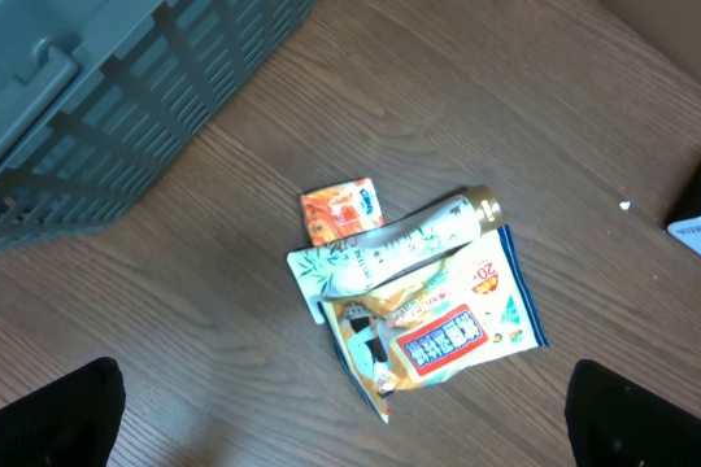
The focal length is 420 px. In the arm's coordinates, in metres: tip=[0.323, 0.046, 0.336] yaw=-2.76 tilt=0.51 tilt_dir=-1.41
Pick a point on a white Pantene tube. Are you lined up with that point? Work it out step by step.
White Pantene tube: at (339, 267)
Spot straight below the gripper: (300, 280)
Gap right in the picture ≈ 0.038 m
Gap up in the picture ≈ 0.013 m
Picture right, in the arm's axes = (cos(yaw), sin(yaw)) = (cos(-2.76), sin(-2.76)) = (-0.928, -0.372)
Picture up, in the arm's axes = (-sin(yaw), cos(yaw)) = (0.372, -0.928)
Move = gap right × picture right + gap up × picture up = 0.038 × (-0.928, -0.372) + 0.013 × (0.372, -0.928) = (-0.030, -0.026) m
Goal = tip + move = (0.323, 0.046) + (-0.030, -0.026) = (0.293, 0.020) m
Length of the move = √((-0.030)² + (-0.026)²) = 0.040 m
Lined up (within 0.02 m)? 0.040 ≥ 0.02, so no
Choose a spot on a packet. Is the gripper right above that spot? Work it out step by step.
Packet: at (448, 318)
Spot straight below the gripper: (300, 280)
Gap right in the picture ≈ 0.146 m
Gap up in the picture ≈ -0.036 m
Picture right, in the arm's axes = (cos(yaw), sin(yaw)) = (cos(-2.76), sin(-2.76)) = (-0.928, -0.372)
Picture up, in the arm's axes = (-sin(yaw), cos(yaw)) = (0.372, -0.928)
Move = gap right × picture right + gap up × picture up = 0.146 × (-0.928, -0.372) + (-0.036) × (0.372, -0.928) = (-0.149, -0.021) m
Goal = tip + move = (0.323, 0.046) + (-0.149, -0.021) = (0.174, 0.025) m
Length of the move = √((-0.149)² + (-0.021)²) = 0.150 m
Lined up (within 0.02 m)? 0.150 ≥ 0.02, so no
